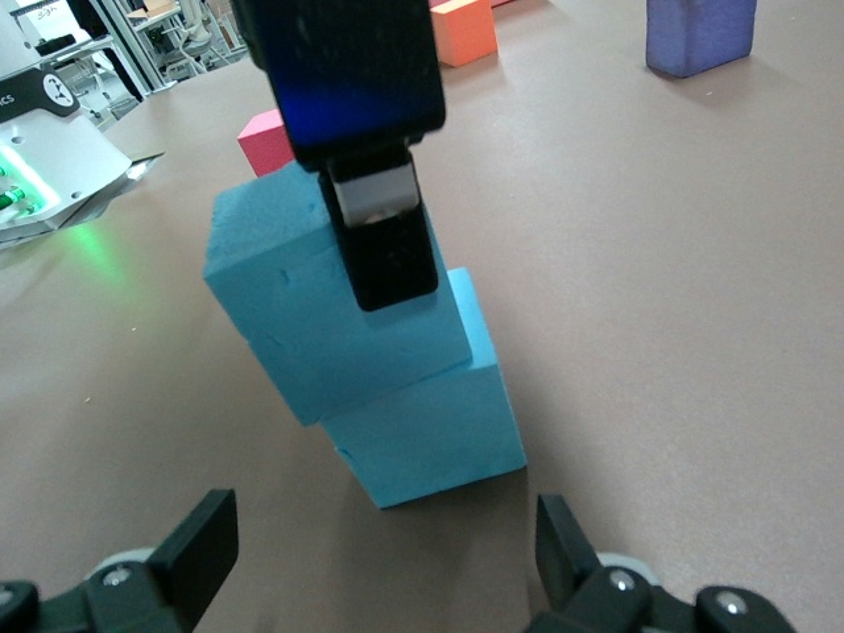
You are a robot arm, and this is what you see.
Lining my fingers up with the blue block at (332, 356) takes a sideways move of 0.6 in left.
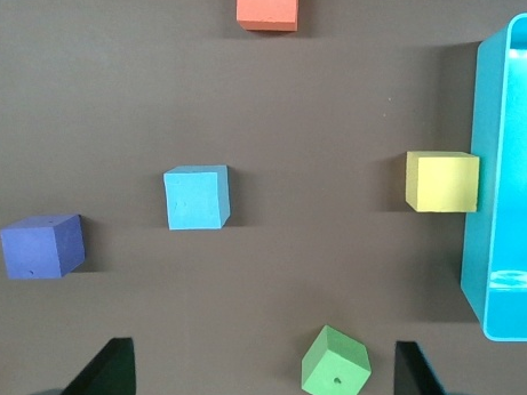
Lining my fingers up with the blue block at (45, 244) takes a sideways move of 10.6 in left.
